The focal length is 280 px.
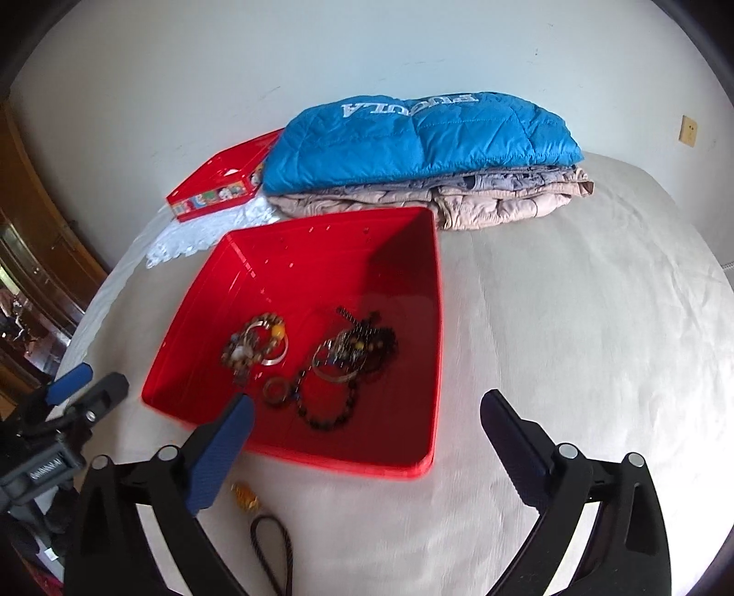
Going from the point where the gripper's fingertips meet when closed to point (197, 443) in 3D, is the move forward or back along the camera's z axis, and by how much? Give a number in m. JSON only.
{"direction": "back", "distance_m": 0.061}

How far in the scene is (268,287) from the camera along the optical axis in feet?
1.095

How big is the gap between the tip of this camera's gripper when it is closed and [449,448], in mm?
105

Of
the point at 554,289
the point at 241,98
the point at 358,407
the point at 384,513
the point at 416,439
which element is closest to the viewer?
the point at 384,513

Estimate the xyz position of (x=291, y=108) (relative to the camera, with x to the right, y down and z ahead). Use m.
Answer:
(-0.174, -0.469, 0.507)

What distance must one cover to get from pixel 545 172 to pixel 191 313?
0.478 meters

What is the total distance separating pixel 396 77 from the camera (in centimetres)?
43.0

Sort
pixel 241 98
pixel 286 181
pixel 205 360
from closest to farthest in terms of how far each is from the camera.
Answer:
pixel 205 360 → pixel 286 181 → pixel 241 98

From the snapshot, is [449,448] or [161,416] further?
[161,416]

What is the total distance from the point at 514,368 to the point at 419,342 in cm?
8.8

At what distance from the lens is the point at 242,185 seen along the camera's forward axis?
1.413ft

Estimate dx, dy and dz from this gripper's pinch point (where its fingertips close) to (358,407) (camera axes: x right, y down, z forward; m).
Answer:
(-0.008, 0.042, 0.092)

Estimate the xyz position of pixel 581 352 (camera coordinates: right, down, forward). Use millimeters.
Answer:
(196, 37, 200)

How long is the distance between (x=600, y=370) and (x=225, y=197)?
60.6cm

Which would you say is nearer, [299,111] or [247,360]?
[247,360]

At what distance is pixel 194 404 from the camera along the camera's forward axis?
9.76 inches

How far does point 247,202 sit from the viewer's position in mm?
413

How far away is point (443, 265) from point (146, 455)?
0.406 metres

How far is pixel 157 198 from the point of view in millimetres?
729

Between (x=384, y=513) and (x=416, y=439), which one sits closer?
(x=384, y=513)

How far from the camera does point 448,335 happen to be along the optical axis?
0.243 metres

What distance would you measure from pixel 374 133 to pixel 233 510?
46.0 centimetres

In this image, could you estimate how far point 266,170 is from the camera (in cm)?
37.4

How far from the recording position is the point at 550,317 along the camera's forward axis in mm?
228

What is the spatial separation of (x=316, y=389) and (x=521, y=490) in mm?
196

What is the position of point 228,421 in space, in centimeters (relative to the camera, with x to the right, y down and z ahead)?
(-4.7, 3.7, 8.2)

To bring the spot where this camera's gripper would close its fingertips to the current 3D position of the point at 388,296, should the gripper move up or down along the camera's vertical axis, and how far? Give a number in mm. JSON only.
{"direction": "up", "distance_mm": 52}
